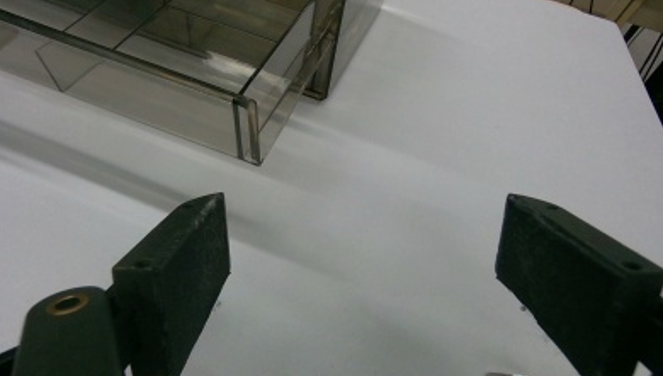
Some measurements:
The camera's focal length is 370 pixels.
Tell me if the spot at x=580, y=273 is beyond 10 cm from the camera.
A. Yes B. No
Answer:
B
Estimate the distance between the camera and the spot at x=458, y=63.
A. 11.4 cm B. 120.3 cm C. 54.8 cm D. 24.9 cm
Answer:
D
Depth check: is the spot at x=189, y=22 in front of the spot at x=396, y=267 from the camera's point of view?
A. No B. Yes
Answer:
A
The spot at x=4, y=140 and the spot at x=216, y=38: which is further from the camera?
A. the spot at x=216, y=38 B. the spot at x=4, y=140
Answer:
A
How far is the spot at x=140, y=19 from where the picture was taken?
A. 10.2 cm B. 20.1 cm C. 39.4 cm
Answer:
B
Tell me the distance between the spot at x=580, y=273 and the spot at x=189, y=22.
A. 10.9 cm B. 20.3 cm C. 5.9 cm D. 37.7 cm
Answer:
B
